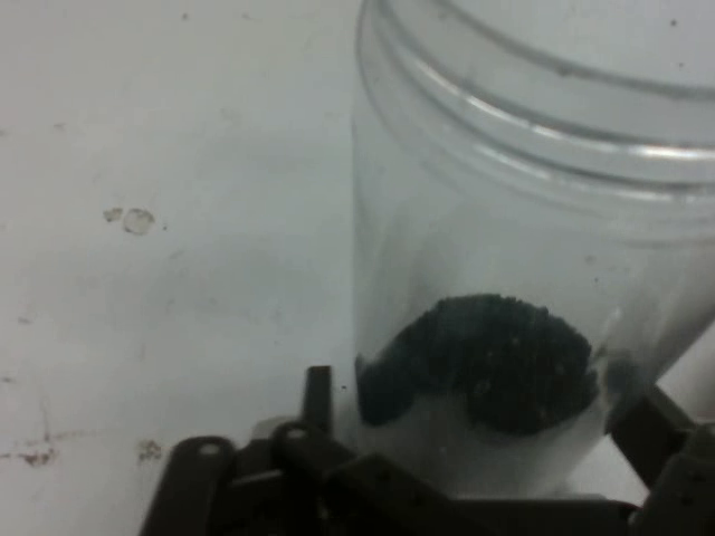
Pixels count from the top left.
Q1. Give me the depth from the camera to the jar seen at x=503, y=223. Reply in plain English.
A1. The camera is 10.4 inches from the jar seen at x=503, y=223.

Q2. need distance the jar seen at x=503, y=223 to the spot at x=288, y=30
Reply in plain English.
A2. 5.9 inches

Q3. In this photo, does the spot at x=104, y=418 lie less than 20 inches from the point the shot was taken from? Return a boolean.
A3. true

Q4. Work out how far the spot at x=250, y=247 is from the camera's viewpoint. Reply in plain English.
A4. Roughly 10.3 inches.

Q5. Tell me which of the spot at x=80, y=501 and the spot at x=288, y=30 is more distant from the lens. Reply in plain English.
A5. The spot at x=288, y=30 is further away.

